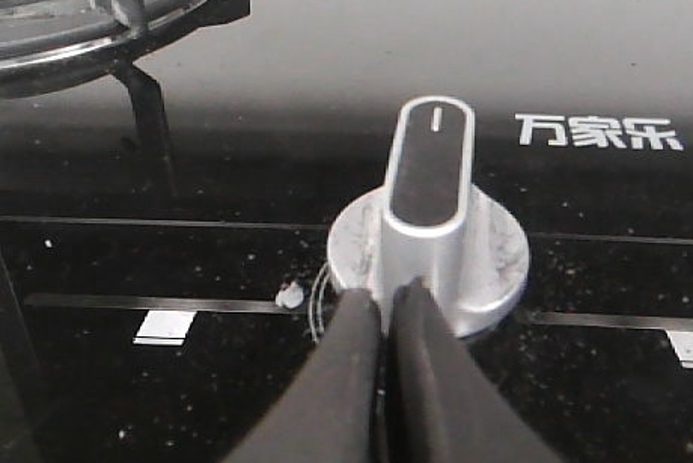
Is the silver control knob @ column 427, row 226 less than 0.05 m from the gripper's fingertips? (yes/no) Yes
